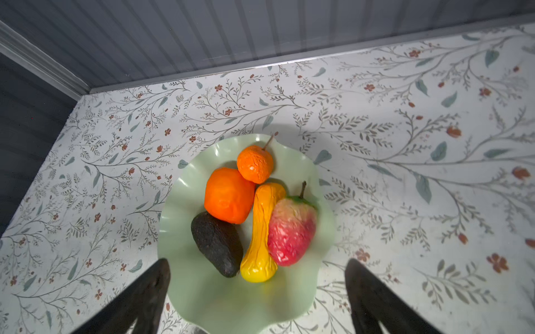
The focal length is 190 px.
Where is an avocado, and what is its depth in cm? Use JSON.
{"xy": [216, 238], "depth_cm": 24.1}
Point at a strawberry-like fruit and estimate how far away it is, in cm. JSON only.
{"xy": [292, 221], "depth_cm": 19.4}
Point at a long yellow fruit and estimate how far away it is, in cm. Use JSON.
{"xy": [259, 267], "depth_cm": 21.8}
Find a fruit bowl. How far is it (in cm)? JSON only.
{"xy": [227, 305], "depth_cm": 21.6}
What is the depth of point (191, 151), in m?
0.375
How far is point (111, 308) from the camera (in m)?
0.064
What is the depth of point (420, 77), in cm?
29.7
